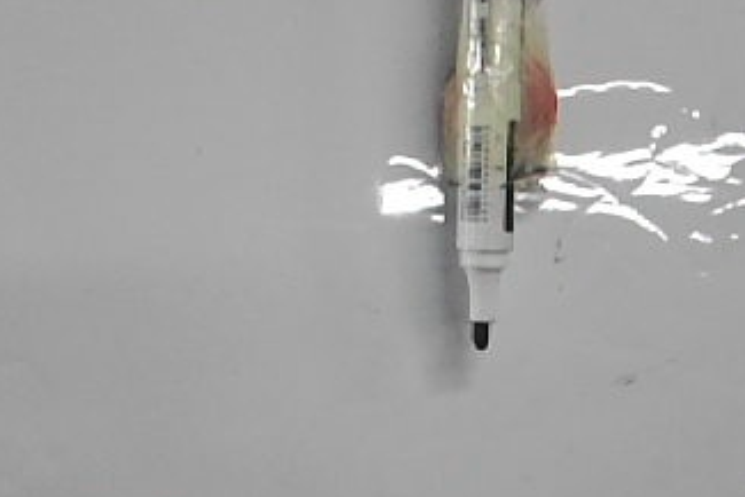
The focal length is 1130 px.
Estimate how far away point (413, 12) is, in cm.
29.7
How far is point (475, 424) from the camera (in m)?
0.31
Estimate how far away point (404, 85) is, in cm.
29.9
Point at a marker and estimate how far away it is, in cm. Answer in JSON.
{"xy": [491, 191], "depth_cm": 28.0}
